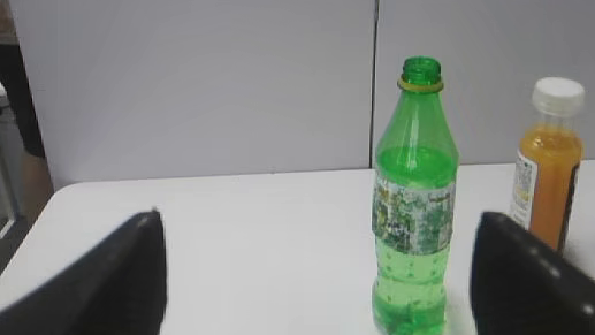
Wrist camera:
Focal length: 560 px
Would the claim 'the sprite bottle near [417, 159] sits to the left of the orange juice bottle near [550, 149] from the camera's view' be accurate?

Yes

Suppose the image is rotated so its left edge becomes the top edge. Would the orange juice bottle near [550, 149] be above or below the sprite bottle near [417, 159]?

Below

